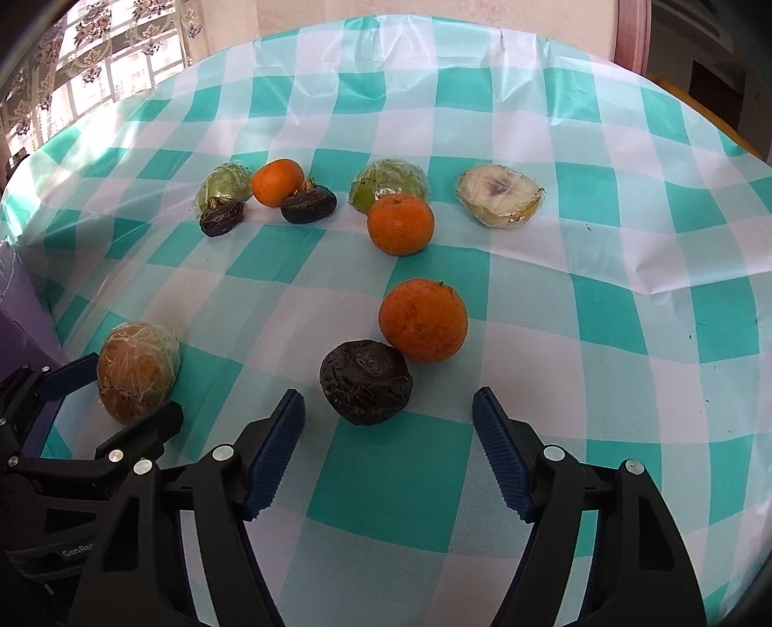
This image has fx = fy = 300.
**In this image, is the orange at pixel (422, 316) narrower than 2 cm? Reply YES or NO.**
NO

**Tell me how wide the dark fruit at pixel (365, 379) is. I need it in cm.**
3.3

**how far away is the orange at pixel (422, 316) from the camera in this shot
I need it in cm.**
11.4

